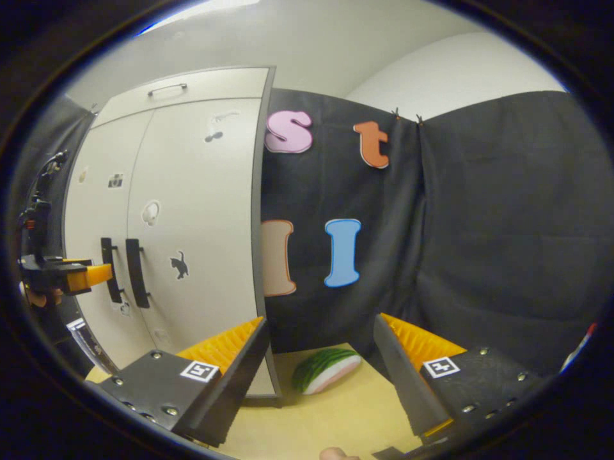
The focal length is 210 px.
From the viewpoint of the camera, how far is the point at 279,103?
2.298ft

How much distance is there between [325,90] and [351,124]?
180.0 centimetres

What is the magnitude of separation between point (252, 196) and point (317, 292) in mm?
573

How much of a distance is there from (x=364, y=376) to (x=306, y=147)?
1031mm

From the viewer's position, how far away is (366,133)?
2.605 feet

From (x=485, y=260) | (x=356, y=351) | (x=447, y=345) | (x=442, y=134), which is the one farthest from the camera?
(x=356, y=351)

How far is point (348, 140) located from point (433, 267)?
74.5cm

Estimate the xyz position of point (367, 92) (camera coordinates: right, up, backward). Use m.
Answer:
(0.581, 1.592, -1.573)

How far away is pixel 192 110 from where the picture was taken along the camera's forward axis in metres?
0.302

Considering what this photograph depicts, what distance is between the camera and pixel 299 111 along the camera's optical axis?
71.6 centimetres

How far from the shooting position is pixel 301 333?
2.554 ft

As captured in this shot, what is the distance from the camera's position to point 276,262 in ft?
2.346

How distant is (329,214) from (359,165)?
268 millimetres

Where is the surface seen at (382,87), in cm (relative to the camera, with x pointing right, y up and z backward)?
(65.8, 149.4, -136.2)

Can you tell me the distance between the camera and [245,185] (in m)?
0.336

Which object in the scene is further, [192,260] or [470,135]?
[470,135]

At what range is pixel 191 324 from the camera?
0.303 metres

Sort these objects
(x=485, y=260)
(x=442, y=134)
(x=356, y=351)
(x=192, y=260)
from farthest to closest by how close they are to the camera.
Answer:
(x=356, y=351), (x=442, y=134), (x=485, y=260), (x=192, y=260)

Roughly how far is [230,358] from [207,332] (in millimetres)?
307

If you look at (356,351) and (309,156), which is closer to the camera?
(309,156)

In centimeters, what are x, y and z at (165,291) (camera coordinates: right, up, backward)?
(-25.6, -12.1, -29.0)

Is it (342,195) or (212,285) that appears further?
(342,195)

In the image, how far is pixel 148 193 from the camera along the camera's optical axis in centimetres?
28.1
